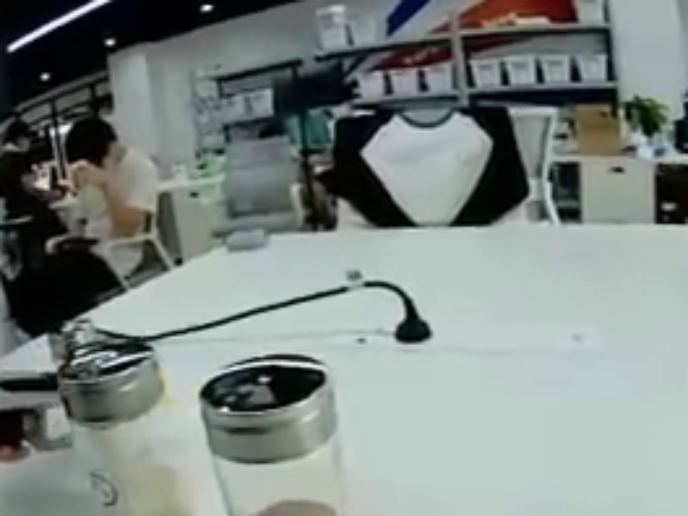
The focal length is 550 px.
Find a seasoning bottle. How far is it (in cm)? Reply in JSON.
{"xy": [269, 407], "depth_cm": 19.8}
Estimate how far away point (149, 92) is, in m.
5.974
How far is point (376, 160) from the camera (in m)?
1.286
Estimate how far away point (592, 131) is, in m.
2.442
